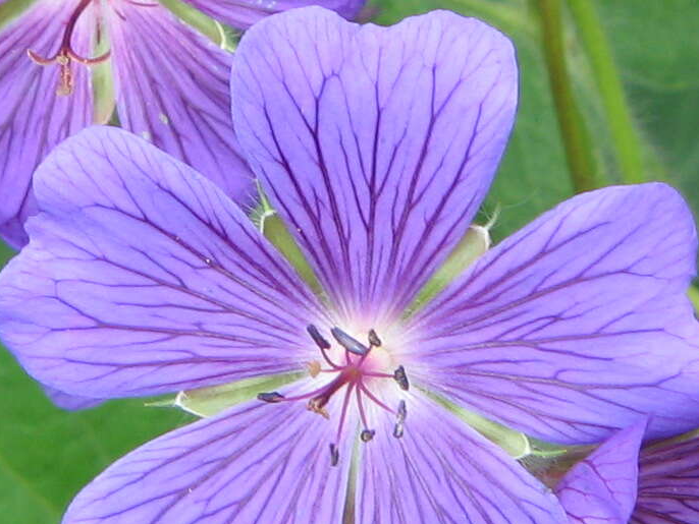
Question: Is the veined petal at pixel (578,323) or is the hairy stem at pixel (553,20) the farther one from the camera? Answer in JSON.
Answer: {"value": "hairy stem"}

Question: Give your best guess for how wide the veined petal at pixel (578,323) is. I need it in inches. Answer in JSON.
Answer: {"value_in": 0.6}

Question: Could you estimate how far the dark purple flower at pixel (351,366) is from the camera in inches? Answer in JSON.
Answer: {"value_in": 6.4}

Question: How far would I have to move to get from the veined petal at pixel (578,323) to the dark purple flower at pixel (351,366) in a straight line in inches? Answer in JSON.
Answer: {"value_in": 0.7}

